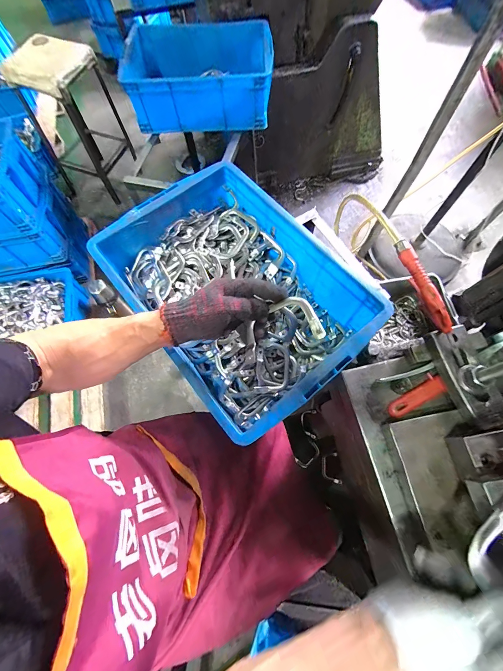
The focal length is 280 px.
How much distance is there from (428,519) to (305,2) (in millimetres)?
1519

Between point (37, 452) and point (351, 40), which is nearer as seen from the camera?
point (37, 452)

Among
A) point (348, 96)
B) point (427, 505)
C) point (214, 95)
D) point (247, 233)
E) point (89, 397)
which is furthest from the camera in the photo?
point (348, 96)

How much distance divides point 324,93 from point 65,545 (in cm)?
165.4

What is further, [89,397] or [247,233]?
[89,397]

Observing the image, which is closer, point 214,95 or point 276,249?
point 276,249

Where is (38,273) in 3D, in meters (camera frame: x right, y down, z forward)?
(-0.865, -0.250, 1.127)

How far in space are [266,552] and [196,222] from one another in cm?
64.8

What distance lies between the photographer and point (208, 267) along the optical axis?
577mm

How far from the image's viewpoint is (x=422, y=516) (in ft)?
1.116

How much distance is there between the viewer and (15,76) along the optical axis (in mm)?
1182

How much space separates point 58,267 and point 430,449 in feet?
4.417

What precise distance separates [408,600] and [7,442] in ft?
1.225

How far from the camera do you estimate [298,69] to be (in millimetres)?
1143

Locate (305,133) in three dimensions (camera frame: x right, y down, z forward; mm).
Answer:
(264, -981, 1351)

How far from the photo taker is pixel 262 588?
1.464 feet

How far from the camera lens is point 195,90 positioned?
90.6cm

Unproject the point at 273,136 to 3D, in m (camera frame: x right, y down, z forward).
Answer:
(0.107, -0.972, 1.360)

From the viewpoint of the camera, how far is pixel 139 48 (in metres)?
0.846

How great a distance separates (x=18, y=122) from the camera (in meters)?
1.576

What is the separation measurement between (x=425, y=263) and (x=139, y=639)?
1.601 m

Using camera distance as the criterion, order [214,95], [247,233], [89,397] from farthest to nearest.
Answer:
[89,397]
[214,95]
[247,233]

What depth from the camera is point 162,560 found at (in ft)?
1.158
